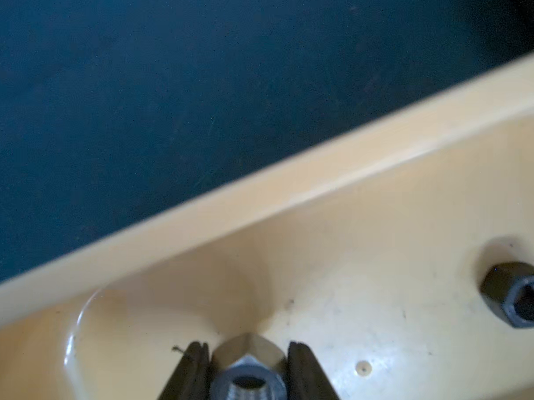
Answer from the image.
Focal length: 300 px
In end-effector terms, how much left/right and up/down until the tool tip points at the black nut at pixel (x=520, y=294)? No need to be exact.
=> Right: 90 mm, up: 16 mm
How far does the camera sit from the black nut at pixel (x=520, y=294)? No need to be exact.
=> Around 98 mm
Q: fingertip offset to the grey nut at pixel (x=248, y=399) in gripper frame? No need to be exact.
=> Left: 0 mm, down: 0 mm, back: 11 mm
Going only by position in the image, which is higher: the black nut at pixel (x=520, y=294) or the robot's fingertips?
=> The black nut at pixel (x=520, y=294)
